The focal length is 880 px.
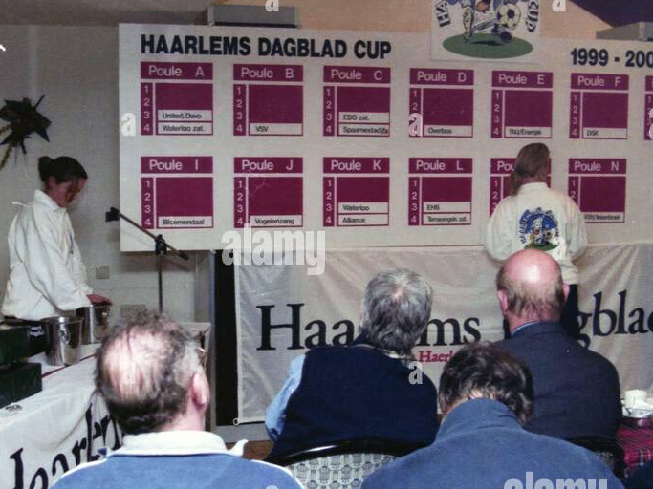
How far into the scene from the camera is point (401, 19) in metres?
5.92

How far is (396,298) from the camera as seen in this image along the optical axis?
2.22m

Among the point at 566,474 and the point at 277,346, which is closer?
the point at 566,474

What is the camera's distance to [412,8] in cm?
594

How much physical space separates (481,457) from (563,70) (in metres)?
4.60

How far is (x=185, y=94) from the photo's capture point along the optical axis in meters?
4.88

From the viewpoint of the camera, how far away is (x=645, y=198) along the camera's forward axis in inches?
227

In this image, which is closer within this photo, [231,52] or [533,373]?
[533,373]

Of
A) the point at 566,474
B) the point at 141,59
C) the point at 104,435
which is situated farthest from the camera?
the point at 141,59

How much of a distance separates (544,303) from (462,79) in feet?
10.7

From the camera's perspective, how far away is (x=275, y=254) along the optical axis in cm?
497

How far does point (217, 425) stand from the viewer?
4858 mm

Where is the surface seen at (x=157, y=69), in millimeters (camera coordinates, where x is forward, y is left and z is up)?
(4844, 935, 964)

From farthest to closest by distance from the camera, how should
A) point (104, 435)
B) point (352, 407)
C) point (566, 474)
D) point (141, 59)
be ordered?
point (141, 59)
point (104, 435)
point (352, 407)
point (566, 474)

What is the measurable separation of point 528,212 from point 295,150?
138 cm

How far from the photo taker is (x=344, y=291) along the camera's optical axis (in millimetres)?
5055

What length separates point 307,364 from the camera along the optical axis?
207 centimetres

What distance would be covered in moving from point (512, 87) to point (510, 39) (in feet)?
0.94

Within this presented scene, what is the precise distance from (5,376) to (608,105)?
436cm

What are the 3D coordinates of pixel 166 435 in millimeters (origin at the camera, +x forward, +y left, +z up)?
(1291, 240, -288)

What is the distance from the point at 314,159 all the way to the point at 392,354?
2971 millimetres

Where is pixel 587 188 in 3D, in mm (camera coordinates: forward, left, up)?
(5655, -1635, 345)

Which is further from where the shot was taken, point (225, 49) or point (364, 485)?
point (225, 49)
